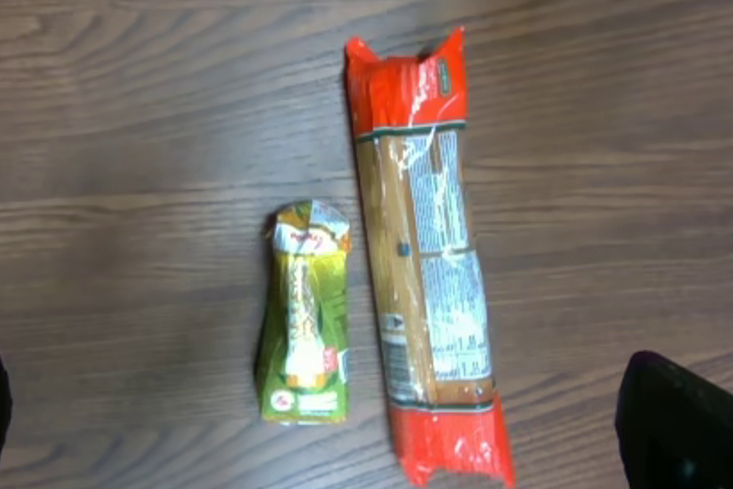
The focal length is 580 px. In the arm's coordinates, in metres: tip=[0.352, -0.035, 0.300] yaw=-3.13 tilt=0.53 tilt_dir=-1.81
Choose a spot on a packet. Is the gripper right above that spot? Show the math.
Packet: pixel (405, 90)
Where the gripper would land: (236, 252)
Offset right in the picture ≈ 0.105 m
Offset up in the picture ≈ 0.106 m
Picture right, in the arm's axes = (cos(yaw), sin(yaw)) = (cos(-3.13), sin(-3.13)) = (-1.000, -0.012)
Picture up, in the arm's axes = (-sin(yaw), cos(yaw)) = (0.012, -1.000)
Move = offset right · picture right + offset up · picture up = 0.105 · (-1.000, -0.012) + 0.106 · (0.012, -1.000) = (-0.104, -0.107) m
Goal = tip + move = (0.352, -0.035) + (-0.104, -0.107) = (0.248, -0.142) m
Length of the move = √((-0.104)² + (-0.107)²) = 0.149 m
Lined up (within 0.02 m)? 0.149 ≥ 0.02, so no
